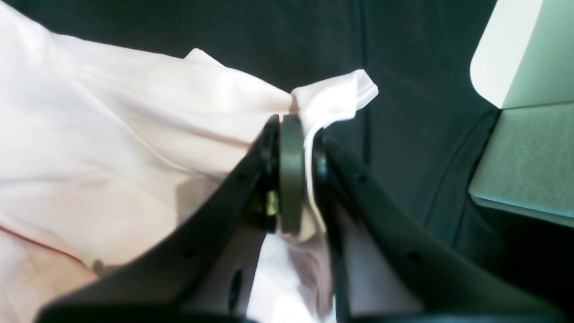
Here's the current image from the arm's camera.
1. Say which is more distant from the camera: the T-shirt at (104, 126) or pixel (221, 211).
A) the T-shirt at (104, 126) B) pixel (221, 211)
A)
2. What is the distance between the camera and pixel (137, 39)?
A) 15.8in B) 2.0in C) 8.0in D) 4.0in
C)
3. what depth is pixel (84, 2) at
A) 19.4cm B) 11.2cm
A)
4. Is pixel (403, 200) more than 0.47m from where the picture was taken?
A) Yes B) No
B)
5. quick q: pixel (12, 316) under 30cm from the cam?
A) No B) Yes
B)
